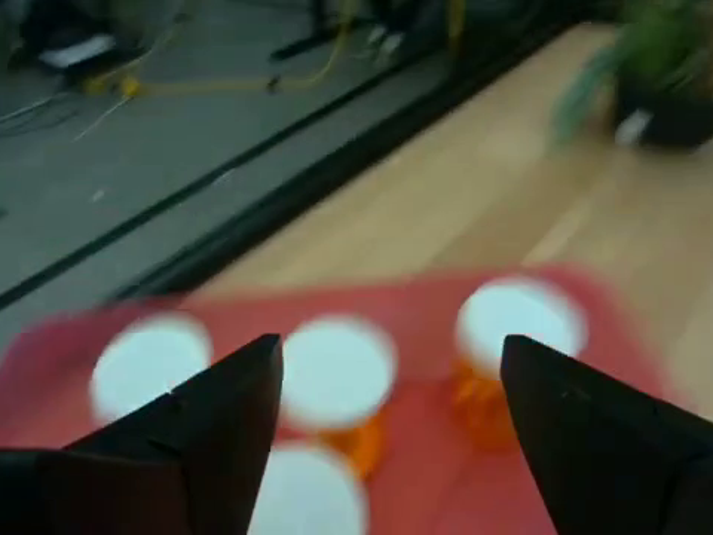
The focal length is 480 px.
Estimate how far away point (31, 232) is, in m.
1.643
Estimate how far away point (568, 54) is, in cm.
53.0
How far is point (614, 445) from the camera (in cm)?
6.7
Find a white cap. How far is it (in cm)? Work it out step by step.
Pixel: (156, 355)
Opposite edges: (90, 391), (202, 328)
Apparent size = sqrt((202 - 90)^2 + (391 - 328)^2) = 129 px
Actual size: about 4.7 cm
Depth = focal length * actual size / apparent size = 480 * 4.7 / 129 = 17.5 cm
